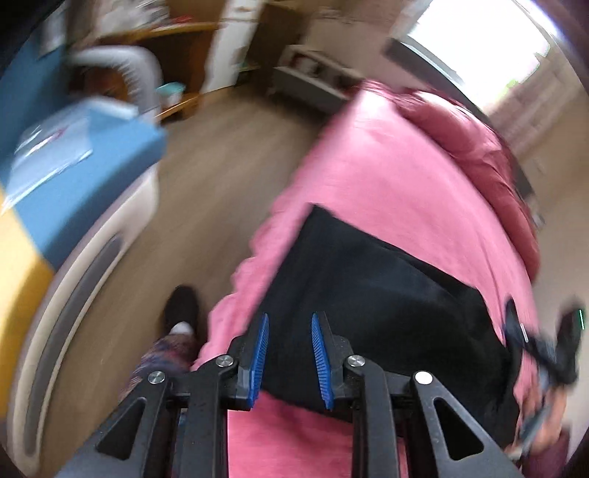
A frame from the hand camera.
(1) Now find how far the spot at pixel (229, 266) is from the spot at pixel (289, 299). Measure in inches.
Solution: approximately 20.2 in
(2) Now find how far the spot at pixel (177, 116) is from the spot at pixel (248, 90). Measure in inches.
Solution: approximately 27.0 in
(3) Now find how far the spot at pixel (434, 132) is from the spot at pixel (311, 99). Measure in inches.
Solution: approximately 32.9 in
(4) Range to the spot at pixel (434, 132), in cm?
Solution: approximately 78.9 cm
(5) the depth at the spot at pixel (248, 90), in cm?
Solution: approximately 129.7 cm
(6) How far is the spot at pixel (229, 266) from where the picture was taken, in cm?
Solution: approximately 67.1 cm
